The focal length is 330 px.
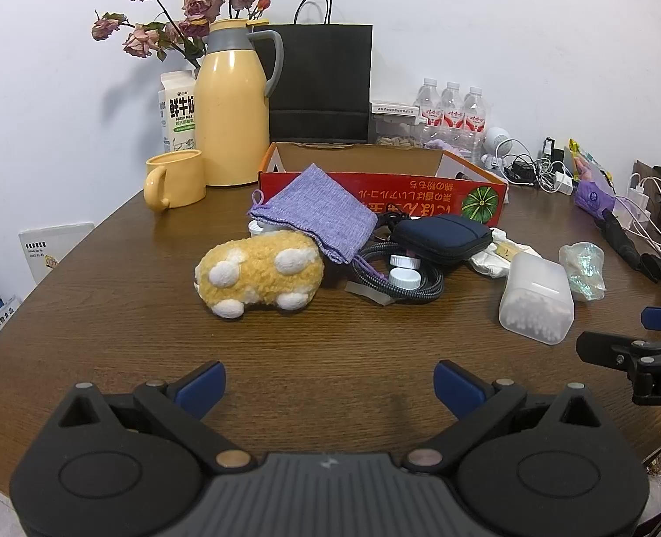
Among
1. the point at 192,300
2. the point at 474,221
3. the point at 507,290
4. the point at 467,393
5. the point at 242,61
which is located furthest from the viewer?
the point at 242,61

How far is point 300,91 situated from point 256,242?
515mm

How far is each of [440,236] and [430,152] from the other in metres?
0.367

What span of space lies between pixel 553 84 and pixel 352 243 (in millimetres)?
918

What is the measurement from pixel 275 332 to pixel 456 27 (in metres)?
0.847

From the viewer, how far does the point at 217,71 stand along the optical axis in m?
0.454

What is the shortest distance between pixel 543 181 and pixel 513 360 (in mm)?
742

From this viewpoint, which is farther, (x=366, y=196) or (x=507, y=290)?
(x=366, y=196)

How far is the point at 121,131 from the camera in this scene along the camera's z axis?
70.3 cm

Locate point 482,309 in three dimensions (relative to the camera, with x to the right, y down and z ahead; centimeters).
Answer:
(13.6, 3.6, 27.0)

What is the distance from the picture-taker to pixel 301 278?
23.9 cm

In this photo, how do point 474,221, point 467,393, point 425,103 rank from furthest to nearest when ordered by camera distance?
point 425,103 → point 474,221 → point 467,393

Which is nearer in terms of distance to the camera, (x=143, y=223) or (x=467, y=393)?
(x=467, y=393)

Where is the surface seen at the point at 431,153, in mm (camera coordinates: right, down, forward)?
(193, -222, 582)

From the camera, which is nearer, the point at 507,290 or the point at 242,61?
the point at 507,290

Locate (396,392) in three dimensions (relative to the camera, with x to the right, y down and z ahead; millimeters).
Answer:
(42, 79, 195)

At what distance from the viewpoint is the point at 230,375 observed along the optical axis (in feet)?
0.664

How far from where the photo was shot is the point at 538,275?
0.791 ft

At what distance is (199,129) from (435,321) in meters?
0.496

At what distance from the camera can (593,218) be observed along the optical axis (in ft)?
1.833

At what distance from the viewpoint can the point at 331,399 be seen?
19.0 centimetres

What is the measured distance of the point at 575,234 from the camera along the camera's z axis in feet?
1.508

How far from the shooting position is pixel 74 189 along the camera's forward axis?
2.502 ft
